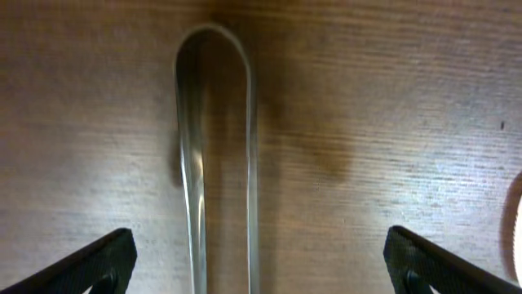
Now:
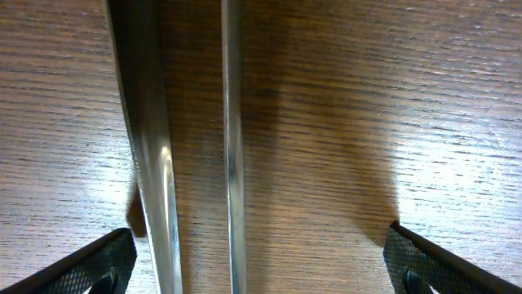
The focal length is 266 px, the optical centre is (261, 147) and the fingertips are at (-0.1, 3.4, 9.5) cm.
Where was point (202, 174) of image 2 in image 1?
[227, 197]
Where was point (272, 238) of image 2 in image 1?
[278, 246]
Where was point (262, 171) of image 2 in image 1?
[269, 194]
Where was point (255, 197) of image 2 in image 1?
[265, 214]
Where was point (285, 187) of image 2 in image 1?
[287, 206]
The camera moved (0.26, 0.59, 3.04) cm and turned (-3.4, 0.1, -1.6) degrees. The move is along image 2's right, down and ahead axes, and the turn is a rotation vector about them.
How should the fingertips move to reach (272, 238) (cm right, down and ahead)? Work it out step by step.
In image 1: (278, 246)
Lens distortion: small
With the camera's turn undone = (278, 246) rotated by (3.4, -0.1, 1.6) degrees = (275, 229)
Disparity in y = 229 - 238 = -9 px, too small to triangulate
Depth by eye ≈ 9.8 cm
Right of the camera = (x - centre x) × depth / focal length = (272 - 261) × 9.8 / 266 = 0.4 cm
Down from the camera = (y - centre y) × depth / focal length = (238 - 147) × 9.8 / 266 = 3.4 cm
Offset = (right, down, depth) - fingertips = (0.4, 3.4, 9.8) - (-0.1, 3.4, 9.5) = (0.5, 0.0, 0.3) cm
Is that point where the fingertips would close? yes
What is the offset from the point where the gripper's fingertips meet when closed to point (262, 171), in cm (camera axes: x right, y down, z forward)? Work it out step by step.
In image 1: (269, 194)
Lens distortion: small
With the camera's turn undone = (269, 194) rotated by (3.4, -0.1, 1.6) degrees = (267, 178)
Disparity in y = 178 - 171 = 7 px, too small to triangulate
Depth by eye ≈ 8.3 cm
Right of the camera = (x - centre x) × depth / focal length = (262 - 261) × 8.3 / 266 = 0.0 cm
Down from the camera = (y - centre y) × depth / focal length = (171 - 147) × 8.3 / 266 = 0.7 cm
Offset = (right, down, depth) - fingertips = (0.0, 0.7, 8.3) - (-0.1, 3.4, 9.5) = (0.1, -2.7, -1.2) cm
Is that point where the fingertips would close? no
